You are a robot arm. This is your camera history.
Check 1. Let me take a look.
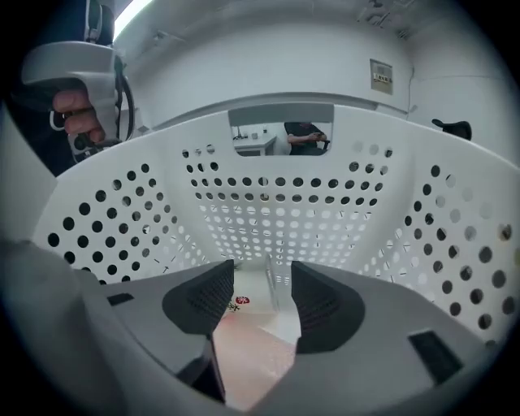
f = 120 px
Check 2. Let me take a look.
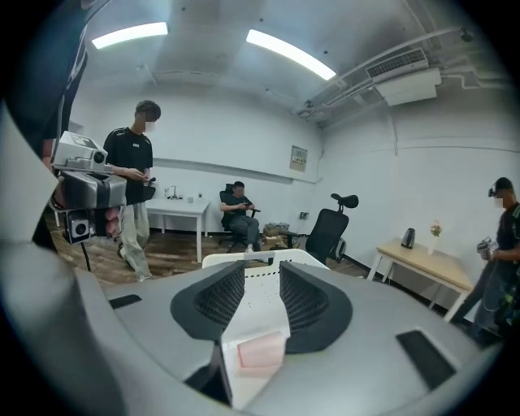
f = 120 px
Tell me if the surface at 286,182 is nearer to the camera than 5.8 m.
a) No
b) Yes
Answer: b)
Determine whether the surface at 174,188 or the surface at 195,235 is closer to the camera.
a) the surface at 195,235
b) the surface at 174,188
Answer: b)
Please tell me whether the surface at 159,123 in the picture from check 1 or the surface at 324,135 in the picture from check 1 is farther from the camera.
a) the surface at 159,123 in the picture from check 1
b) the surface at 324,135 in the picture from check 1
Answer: a)
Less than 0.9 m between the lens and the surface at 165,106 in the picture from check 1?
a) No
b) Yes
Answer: a)
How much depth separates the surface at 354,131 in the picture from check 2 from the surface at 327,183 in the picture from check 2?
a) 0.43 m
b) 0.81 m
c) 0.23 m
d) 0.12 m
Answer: b)
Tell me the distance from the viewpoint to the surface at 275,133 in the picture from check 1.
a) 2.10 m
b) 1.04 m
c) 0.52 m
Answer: a)
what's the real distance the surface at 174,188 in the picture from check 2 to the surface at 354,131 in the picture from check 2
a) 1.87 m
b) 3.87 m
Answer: b)
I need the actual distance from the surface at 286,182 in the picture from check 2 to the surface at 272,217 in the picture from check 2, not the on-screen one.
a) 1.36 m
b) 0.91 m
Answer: b)
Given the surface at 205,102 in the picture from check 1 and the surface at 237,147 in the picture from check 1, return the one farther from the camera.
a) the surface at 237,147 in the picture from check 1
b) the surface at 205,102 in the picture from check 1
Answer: b)
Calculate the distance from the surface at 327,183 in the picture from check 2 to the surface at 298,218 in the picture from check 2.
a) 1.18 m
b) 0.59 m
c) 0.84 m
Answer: a)
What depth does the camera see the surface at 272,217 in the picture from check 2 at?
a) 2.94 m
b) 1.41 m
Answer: a)
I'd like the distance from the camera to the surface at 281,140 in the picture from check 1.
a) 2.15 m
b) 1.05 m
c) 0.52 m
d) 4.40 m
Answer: a)
